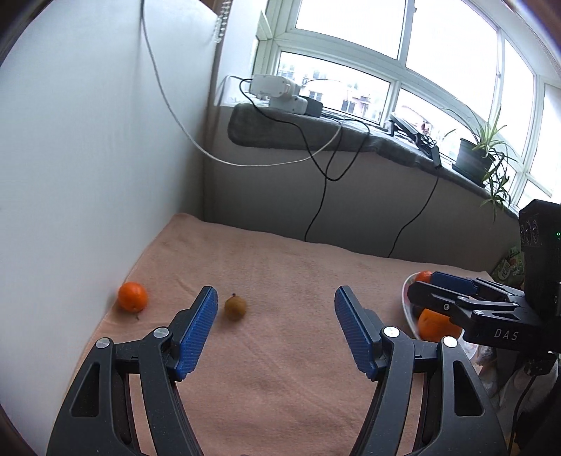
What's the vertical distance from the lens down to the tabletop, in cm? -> 22.6
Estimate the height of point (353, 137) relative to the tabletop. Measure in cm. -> 17.5
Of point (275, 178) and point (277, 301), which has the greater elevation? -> point (275, 178)
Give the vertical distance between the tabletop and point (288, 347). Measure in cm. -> 0.0
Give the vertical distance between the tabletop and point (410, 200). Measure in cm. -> 7.8
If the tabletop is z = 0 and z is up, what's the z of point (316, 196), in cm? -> 2.8
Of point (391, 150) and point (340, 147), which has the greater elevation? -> point (391, 150)
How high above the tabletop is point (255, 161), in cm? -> 7.5
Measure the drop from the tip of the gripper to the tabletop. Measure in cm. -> 12.1
